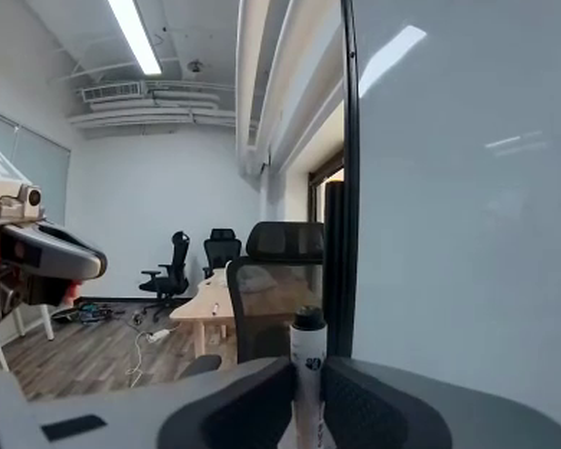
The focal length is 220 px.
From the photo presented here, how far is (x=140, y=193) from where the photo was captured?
9.699 ft

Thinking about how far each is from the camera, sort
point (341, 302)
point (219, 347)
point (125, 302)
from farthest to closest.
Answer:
point (125, 302) > point (219, 347) > point (341, 302)

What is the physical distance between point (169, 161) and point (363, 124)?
3.470 meters

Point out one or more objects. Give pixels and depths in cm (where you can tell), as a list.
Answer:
- whiteboard (544, 183)
- white marker (307, 374): 9.4 cm

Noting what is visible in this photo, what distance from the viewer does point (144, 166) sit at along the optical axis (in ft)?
9.804

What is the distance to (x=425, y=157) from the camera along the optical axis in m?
0.093

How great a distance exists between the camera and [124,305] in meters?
2.756

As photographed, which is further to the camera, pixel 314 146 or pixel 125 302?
pixel 125 302

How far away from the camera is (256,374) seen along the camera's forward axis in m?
0.082

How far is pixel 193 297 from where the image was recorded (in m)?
3.043

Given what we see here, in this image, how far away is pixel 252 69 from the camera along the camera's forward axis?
3.600 ft

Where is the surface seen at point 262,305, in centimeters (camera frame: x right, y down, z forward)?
(-7.9, 32.9, 84.6)

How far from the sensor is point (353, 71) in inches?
6.54

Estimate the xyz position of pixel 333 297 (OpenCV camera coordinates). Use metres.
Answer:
(0.045, 0.062, 0.175)

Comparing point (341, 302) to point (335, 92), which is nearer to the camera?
point (341, 302)

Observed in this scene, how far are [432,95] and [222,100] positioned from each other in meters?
3.357

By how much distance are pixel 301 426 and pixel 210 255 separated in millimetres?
2884

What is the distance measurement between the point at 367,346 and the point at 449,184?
122 millimetres
